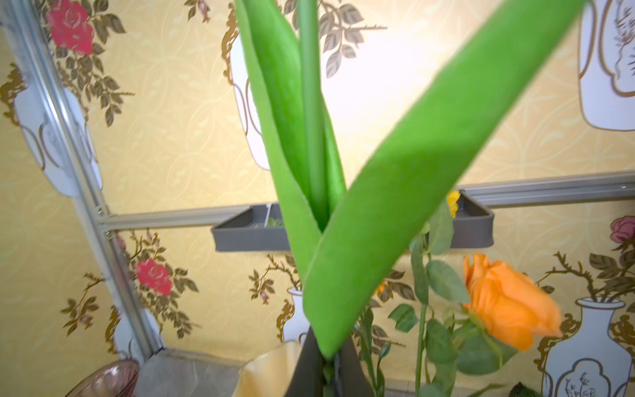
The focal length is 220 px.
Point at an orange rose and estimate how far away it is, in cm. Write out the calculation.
Pixel: (519, 313)
Endpoints: (485, 326), (529, 278)
Apparent size = sqrt((529 - 485)**2 + (326 - 278)**2) = 65 px
Real size ~ 5.0 cm
Depth = focal length * real size / apparent size = 220 * 5.0 / 65 = 16.9 cm
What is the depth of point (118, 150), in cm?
55.5
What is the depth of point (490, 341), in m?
0.188
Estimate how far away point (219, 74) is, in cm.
44.6
